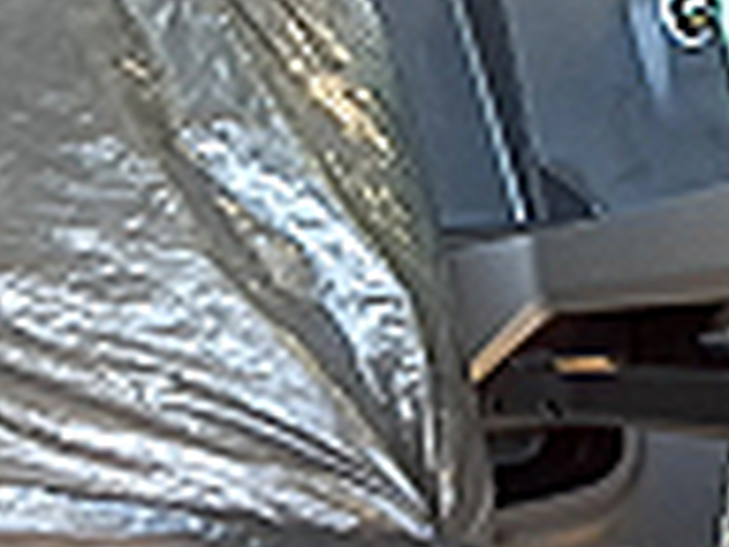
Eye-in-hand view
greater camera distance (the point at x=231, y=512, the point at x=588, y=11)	point at x=588, y=11
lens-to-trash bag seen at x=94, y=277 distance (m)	0.127
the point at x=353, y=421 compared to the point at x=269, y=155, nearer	point at x=353, y=421
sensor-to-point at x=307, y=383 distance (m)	0.122
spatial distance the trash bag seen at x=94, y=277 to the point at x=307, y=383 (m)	0.046
